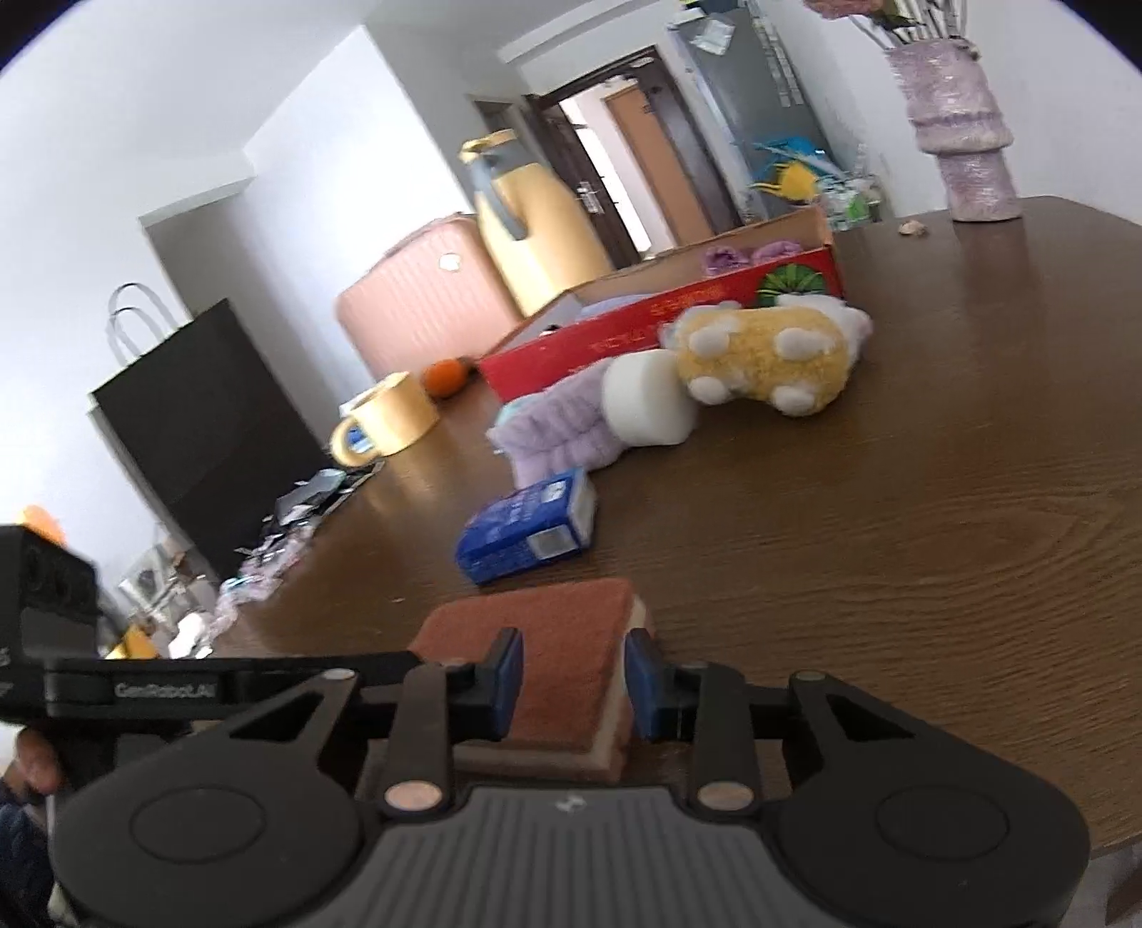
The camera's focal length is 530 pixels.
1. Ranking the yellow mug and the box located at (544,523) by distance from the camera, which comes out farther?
The yellow mug
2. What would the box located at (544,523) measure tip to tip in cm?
8cm
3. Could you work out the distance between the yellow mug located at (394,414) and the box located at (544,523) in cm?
43cm
